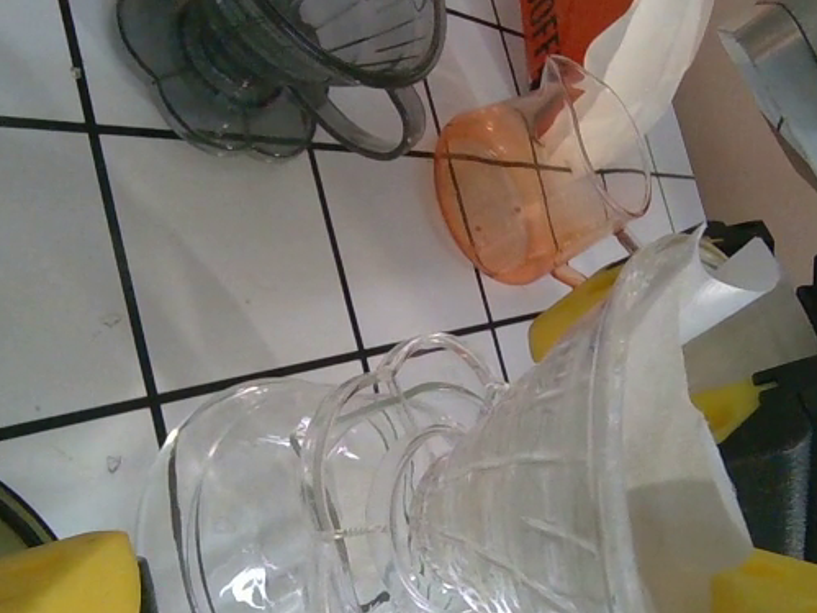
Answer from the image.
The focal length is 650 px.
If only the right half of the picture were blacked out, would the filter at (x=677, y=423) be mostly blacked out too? yes
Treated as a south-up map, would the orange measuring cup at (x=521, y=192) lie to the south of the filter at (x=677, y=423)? yes
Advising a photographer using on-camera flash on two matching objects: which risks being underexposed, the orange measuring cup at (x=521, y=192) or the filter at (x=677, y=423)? the orange measuring cup
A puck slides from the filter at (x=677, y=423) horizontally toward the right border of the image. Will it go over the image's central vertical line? no
